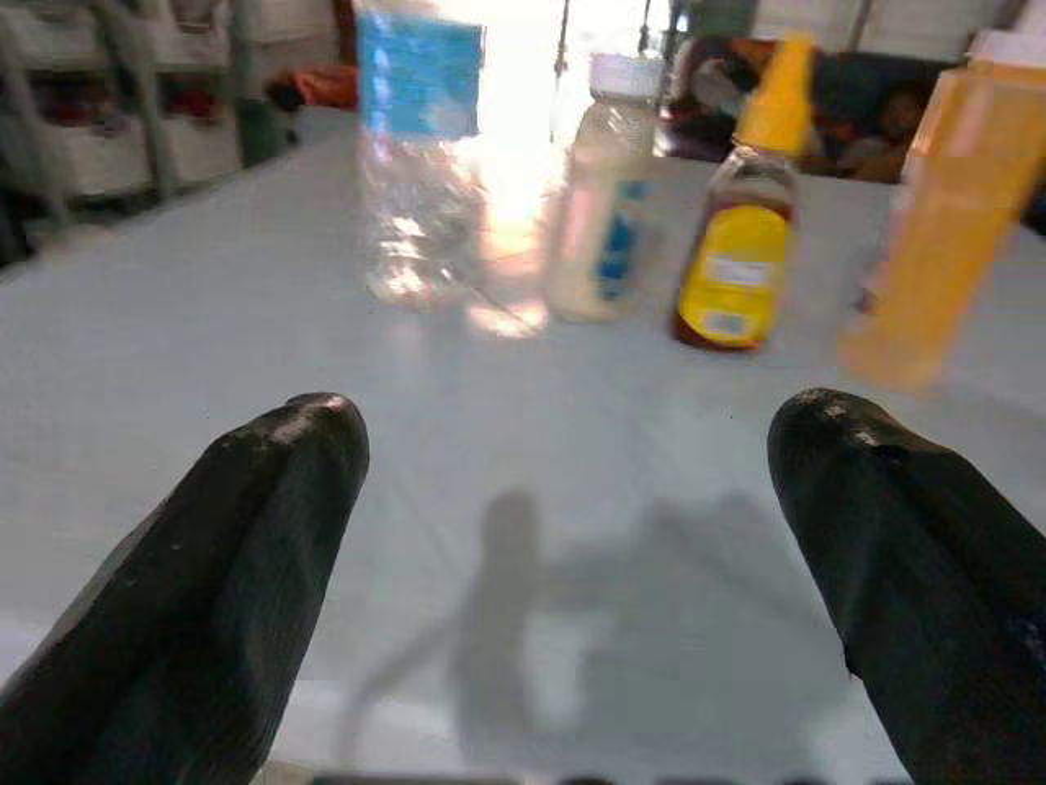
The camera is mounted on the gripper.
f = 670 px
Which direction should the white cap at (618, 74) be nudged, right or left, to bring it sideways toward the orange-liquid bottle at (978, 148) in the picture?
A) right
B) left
A) right
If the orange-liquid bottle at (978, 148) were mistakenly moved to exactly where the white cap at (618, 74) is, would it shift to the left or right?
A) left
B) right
A) left
